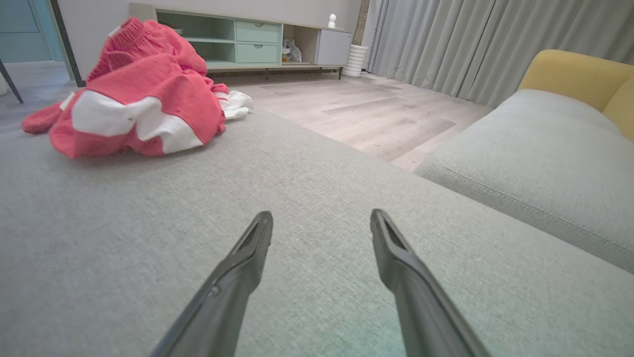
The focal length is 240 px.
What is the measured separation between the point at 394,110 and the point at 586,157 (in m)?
1.636

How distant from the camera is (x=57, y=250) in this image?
157 mm

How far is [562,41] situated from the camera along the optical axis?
2.232 meters

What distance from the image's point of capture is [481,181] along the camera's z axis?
0.426 meters

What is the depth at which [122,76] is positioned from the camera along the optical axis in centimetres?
22.5

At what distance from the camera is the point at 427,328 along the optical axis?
2.38 inches

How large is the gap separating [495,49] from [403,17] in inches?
46.49

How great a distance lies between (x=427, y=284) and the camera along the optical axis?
0.221ft

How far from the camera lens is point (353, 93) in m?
2.330

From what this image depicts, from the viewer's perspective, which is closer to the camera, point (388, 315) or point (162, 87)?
point (388, 315)

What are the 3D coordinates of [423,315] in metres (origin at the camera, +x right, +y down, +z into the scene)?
(0.027, 0.030, 0.063)

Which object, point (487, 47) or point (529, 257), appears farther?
point (487, 47)

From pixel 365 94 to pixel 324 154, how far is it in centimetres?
228.6

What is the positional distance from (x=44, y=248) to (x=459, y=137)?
0.710m

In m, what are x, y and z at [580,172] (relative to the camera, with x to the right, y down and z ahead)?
(0.495, -0.048, 0.439)

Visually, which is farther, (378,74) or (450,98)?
(378,74)

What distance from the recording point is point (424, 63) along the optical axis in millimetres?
3084

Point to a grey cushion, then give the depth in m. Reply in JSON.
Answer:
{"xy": [148, 222], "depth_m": 0.182}
